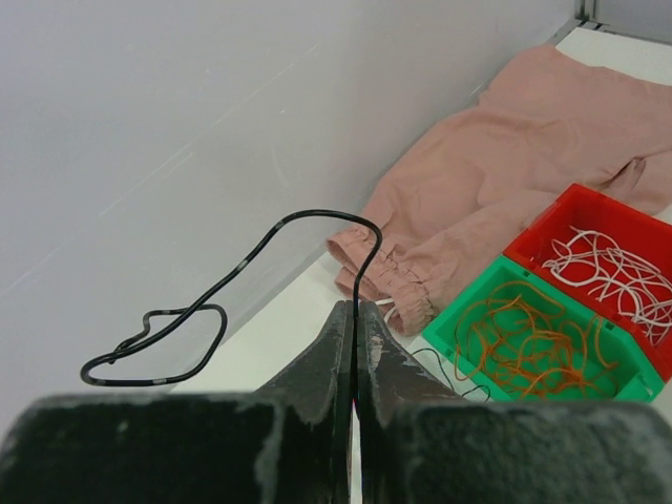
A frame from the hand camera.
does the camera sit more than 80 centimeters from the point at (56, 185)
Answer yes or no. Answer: no
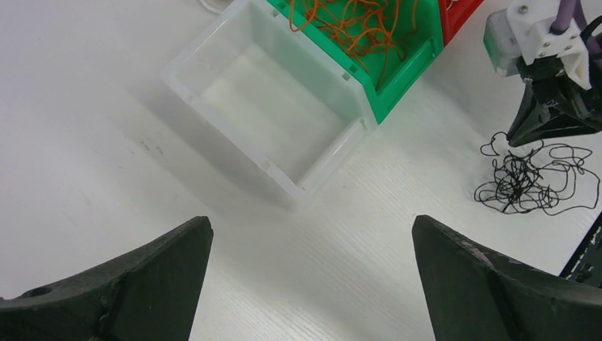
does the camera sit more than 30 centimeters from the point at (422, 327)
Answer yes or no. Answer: yes
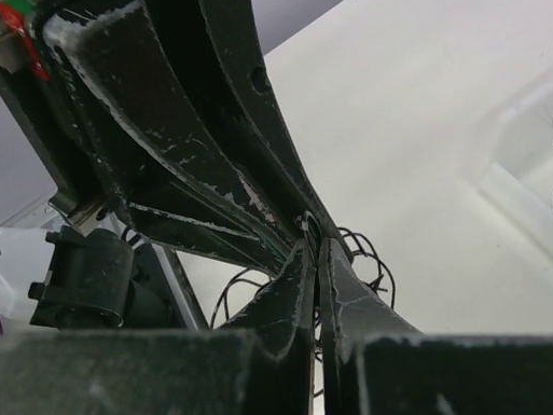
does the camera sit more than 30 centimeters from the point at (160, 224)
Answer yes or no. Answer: no
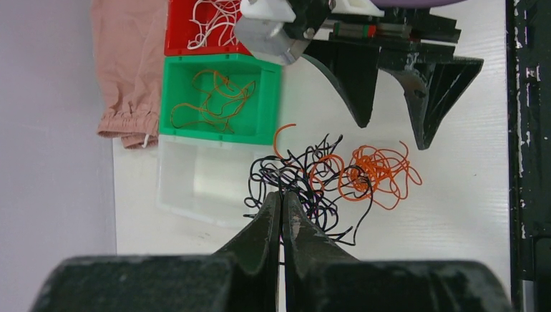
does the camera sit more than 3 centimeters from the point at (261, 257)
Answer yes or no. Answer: yes
